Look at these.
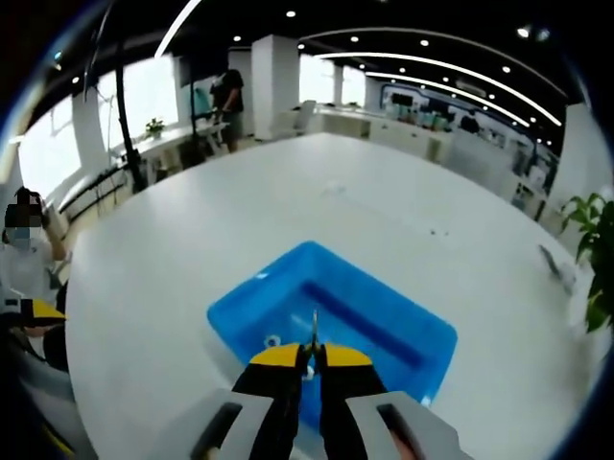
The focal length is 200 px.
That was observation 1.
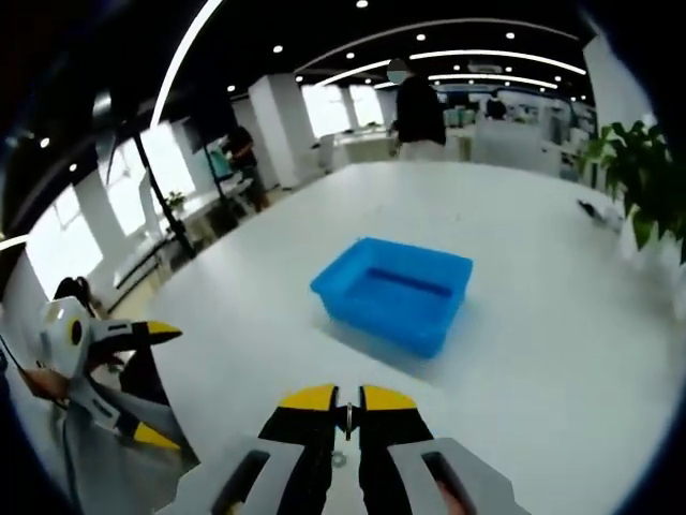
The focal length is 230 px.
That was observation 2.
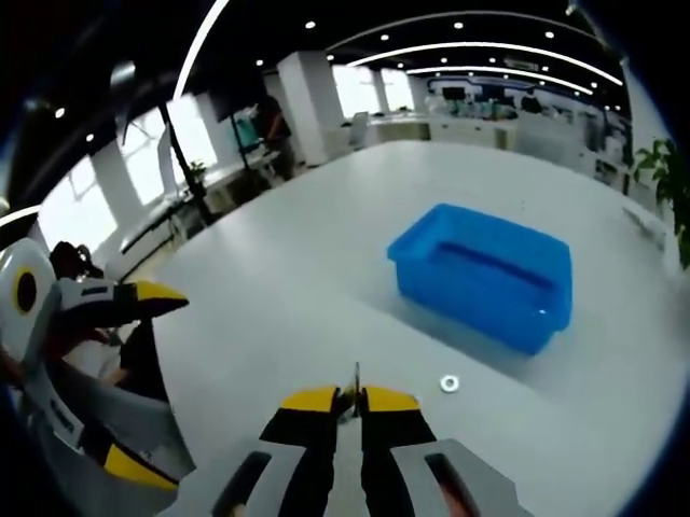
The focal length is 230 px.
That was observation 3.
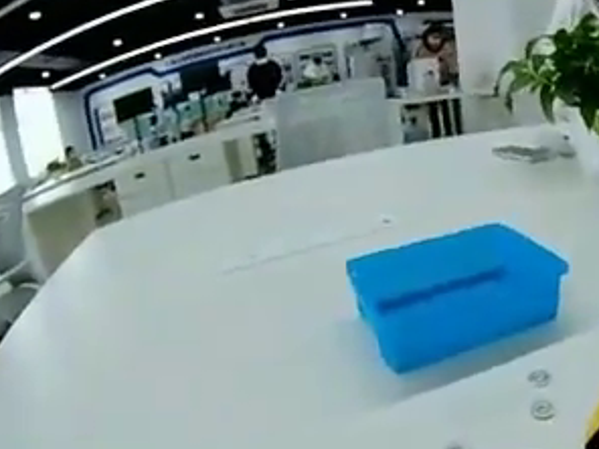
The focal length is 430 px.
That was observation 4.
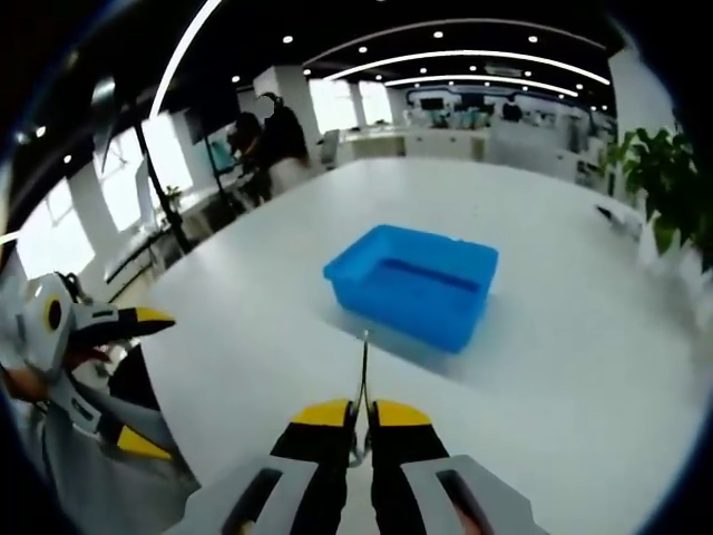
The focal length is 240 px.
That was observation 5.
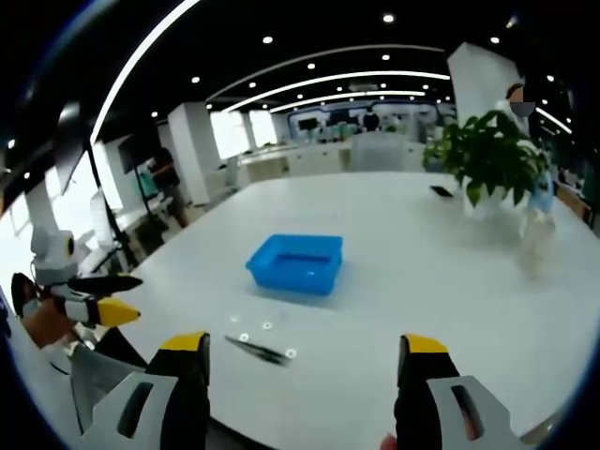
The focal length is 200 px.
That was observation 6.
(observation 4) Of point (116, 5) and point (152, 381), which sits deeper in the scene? Point (116, 5)
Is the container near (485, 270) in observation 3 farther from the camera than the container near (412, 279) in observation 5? Nope
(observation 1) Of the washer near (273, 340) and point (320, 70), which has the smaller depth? The washer near (273, 340)
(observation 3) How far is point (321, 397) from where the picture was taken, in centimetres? Approx. 8.4 centimeters
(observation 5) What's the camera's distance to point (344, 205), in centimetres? Approx. 56.6 centimeters
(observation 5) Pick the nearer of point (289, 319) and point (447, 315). Point (447, 315)
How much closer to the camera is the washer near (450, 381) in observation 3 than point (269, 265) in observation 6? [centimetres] 28.6 centimeters
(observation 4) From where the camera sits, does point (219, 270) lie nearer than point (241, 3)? Yep
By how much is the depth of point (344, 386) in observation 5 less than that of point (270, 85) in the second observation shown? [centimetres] 240.3 centimeters
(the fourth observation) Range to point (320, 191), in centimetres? Approx. 86.7 centimeters
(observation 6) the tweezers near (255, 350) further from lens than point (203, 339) Yep
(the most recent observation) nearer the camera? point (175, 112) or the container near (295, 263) The container near (295, 263)
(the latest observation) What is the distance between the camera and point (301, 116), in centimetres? Approx. 487.0 centimeters
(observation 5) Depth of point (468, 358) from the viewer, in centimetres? Approx. 20.3 centimeters
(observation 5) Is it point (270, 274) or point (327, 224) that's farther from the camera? Point (327, 224)
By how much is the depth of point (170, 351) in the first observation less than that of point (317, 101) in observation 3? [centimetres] 279.6 centimeters
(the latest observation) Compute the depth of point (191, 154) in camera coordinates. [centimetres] Approx. 322.0 centimeters
